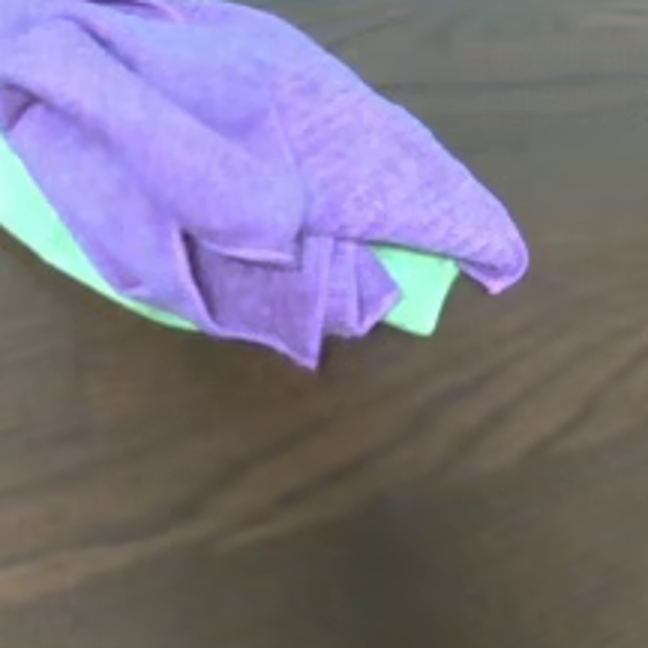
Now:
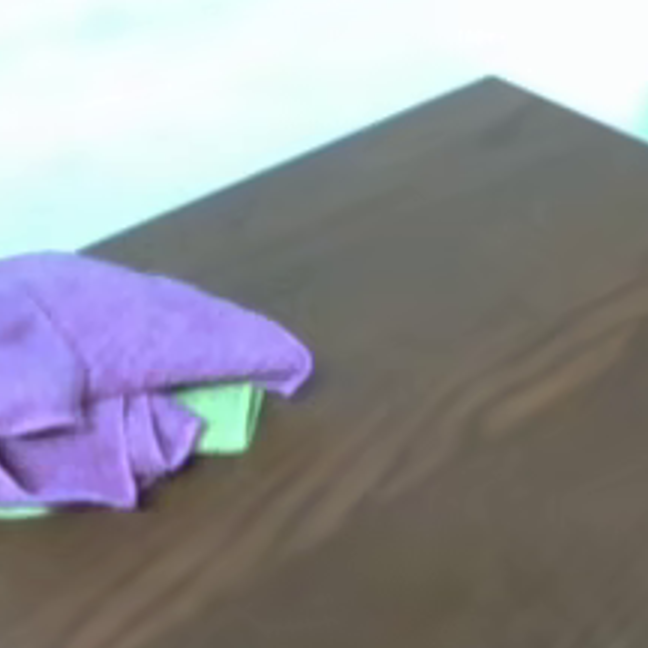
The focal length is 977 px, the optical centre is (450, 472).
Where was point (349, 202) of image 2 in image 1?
[566, 62]
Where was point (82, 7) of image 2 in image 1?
out of view
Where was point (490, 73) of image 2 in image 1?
out of view
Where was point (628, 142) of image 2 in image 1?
out of view
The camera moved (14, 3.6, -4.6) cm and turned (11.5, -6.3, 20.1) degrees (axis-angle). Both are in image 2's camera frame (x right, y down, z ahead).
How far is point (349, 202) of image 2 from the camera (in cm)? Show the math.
Match in image 1: (566, 62)
Lens distortion: small
Without the rotation = (566, 62) rotated by (-11.5, 6.3, -20.1) degrees = (555, 239)
Parallax in x = 555 − 349 = 206 px
Pixels from centre = 555 − 450 = 105 px
Depth = (focal length × move right − pixels from centre × move ahead) / parallax = (977 × 14 − 105 × (-4.6)) / 206 = (13678 − (-483)) / 206 = 14161 / 206 = 68.7 cm
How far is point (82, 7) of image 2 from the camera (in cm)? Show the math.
Match in image 1: out of view, so can't triangulate
Depth ≈ 62.0 cm
